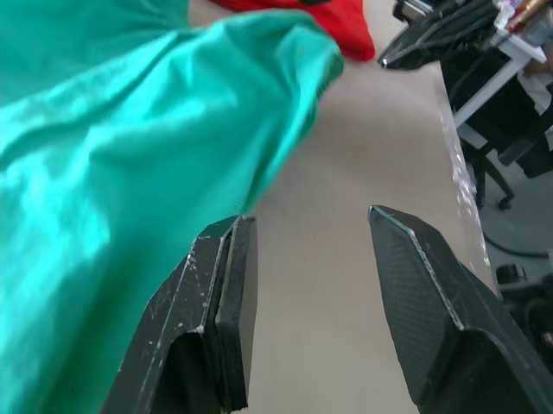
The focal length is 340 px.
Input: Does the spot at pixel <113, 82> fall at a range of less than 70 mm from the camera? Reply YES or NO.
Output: NO
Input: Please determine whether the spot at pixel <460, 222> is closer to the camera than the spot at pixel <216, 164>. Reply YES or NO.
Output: NO
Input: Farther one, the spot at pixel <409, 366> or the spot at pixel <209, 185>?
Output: It's the spot at pixel <209, 185>.
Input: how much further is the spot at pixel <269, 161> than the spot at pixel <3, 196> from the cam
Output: 64 mm farther.
